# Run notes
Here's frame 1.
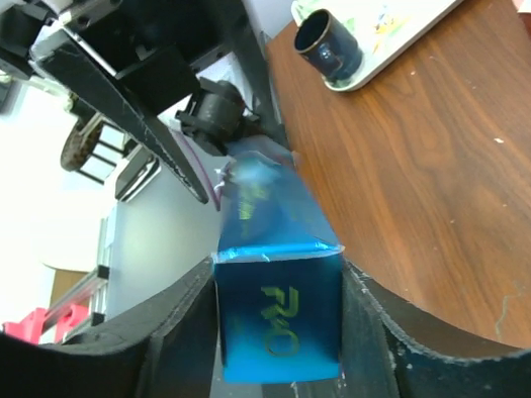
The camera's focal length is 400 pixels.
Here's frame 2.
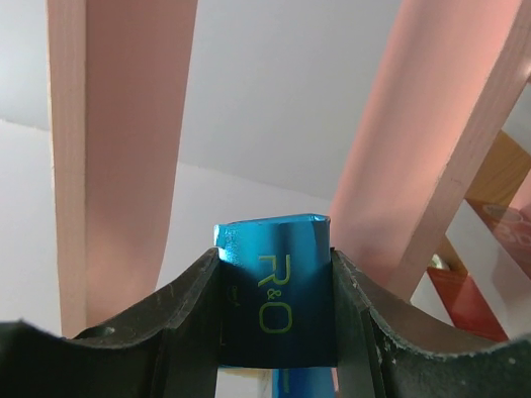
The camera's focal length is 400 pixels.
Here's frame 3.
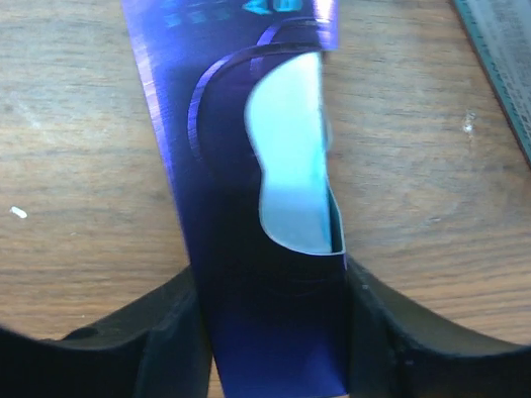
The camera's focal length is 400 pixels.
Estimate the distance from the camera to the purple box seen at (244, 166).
100 mm or so.
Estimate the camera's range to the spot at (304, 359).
Somewhere near 115 mm.
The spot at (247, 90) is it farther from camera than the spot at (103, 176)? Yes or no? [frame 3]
no
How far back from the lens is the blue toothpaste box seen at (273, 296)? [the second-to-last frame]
About 125 mm from the camera.
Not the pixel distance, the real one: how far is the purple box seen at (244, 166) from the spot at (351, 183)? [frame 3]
roughly 57 mm
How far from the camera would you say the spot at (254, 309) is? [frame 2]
Approximately 126 mm.
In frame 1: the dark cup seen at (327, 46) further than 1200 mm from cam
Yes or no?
no
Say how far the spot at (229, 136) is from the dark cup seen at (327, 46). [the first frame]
That's roughly 167 mm.
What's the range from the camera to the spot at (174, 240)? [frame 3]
I'd say 154 mm.
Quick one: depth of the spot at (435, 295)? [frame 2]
Looks like 358 mm.
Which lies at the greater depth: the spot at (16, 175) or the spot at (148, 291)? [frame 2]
Looks like the spot at (16, 175).
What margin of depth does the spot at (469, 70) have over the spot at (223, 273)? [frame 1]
The gap is 299 mm.
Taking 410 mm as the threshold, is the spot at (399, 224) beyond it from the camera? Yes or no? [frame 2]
no
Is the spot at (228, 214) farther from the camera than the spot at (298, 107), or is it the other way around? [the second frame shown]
The more distant is the spot at (228, 214).
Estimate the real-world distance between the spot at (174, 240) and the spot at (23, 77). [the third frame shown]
Around 73 mm, point to point.
